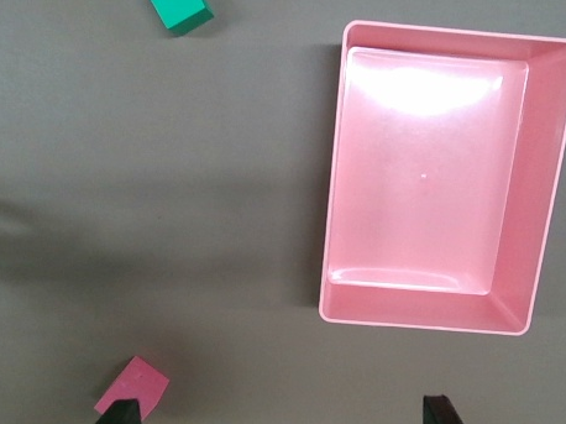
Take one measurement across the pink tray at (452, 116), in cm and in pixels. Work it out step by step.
Actual size ≈ 25.4 cm
Opposite edges: (333, 170), (554, 189)
Size in the image = √((554 − 333)² + (189 − 170)²) = 222 px
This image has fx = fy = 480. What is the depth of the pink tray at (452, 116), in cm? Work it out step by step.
Depth = focal length × actual size ÷ size in the image = 480 × 25.4 ÷ 222 = 54.9 cm
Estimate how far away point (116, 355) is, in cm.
66.6
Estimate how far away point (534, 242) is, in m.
0.54
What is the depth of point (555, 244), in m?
0.62
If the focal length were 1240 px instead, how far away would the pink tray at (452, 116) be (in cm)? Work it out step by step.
Depth = focal length × actual size ÷ size in the image = 1240 × 25.4 ÷ 222 = 141.9 cm
